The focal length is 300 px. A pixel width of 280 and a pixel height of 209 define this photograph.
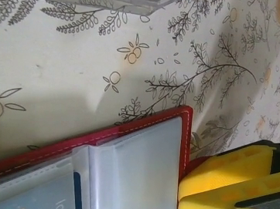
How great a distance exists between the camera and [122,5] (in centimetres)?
12.4

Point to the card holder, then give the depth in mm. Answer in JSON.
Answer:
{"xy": [113, 132], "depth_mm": 133}

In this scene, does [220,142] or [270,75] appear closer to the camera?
[220,142]

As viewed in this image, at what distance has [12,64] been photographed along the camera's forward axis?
3.94 inches

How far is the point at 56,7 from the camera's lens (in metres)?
0.11

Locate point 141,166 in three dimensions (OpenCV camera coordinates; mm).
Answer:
(1, 30, 146)

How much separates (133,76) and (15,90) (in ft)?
0.18

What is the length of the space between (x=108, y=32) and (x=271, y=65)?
0.645 ft

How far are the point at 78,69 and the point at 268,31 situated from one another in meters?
0.19

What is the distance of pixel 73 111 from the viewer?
0.12 meters

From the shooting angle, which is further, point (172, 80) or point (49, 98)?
point (172, 80)

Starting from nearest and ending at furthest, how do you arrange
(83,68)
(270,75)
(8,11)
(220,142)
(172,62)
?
(8,11) < (83,68) < (172,62) < (220,142) < (270,75)

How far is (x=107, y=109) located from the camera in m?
0.13

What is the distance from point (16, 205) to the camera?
0.10m

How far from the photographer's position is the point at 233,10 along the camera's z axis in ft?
0.64

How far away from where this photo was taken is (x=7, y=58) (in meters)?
0.10

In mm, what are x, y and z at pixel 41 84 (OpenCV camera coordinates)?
(-34, -7, 109)

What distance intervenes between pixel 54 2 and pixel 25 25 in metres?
0.01
